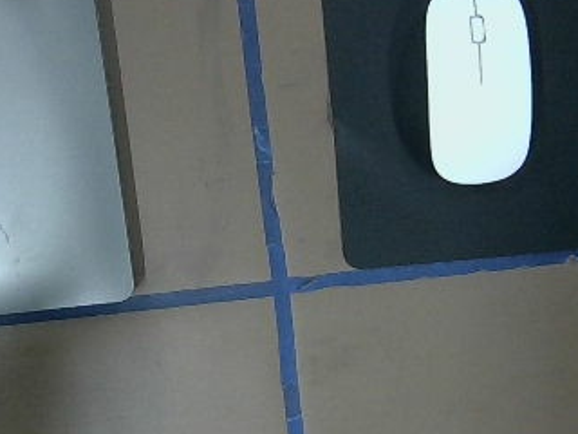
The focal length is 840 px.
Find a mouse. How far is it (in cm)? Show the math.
Location: (477, 49)
Edge pixels: (428, 85), (531, 81)
Span in the image = sqrt((531 - 428)**2 + (85 - 81)**2) = 103 px
Actual span ~ 5.8 cm
Distance from the camera = focal length * actual span / span in the image = 840 * 5.8 / 103 = 47.3 cm
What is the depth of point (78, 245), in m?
0.509
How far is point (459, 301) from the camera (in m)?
0.516
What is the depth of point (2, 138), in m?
0.500
